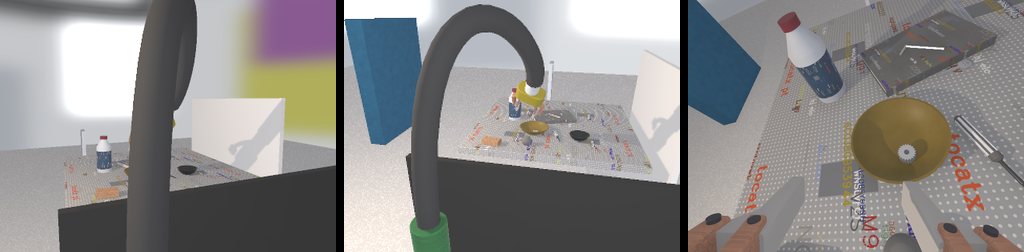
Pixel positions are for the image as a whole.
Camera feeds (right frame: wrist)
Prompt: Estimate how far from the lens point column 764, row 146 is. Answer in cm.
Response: 33.7

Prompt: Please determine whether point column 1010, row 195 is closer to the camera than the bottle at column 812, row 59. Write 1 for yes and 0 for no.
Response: 1

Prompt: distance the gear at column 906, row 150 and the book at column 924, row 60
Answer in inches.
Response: 6.9

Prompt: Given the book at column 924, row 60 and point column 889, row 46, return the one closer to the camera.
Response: book at column 924, row 60

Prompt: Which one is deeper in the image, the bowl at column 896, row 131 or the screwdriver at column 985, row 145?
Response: bowl

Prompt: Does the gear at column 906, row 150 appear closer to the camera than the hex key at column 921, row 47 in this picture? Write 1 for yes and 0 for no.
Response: 1

